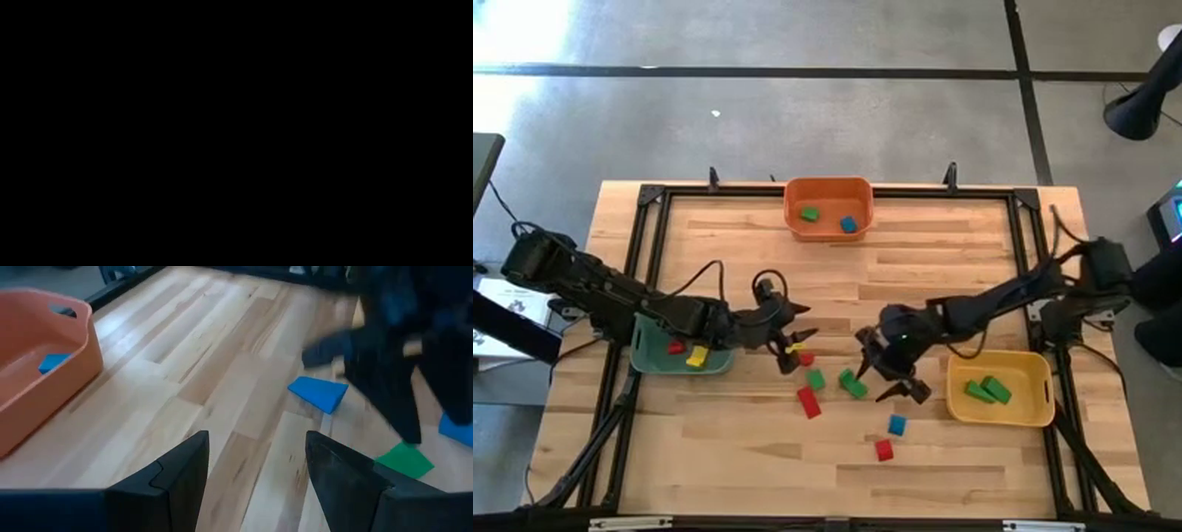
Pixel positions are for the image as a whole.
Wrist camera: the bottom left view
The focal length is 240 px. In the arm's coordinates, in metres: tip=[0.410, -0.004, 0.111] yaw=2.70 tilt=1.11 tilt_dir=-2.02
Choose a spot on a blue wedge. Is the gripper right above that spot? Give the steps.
Blue wedge: pixel (319, 391)
Spot straight below the gripper: (249, 524)
Error right in the image ≈ 0.083 m
Error up in the image ≈ 0.133 m
Image right, in the arm's axes = (cos(yaw), sin(yaw)) = (cos(2.70), sin(2.70)) = (-0.904, 0.427)
Image up, in the arm's axes = (-sin(yaw), cos(yaw)) = (-0.427, -0.904)
Move = error right × image right + error up × image up = 0.083 × (-0.904, 0.427) + 0.133 × (-0.427, -0.904) = (-0.132, -0.085) m
Target = tip + move = (0.410, -0.004) + (-0.132, -0.085) = (0.278, -0.089) m
Distance to move = √((-0.132)² + (-0.085)²) = 0.157 m
Lined up (within 0.02 m)? 0.157 ≥ 0.02, so no
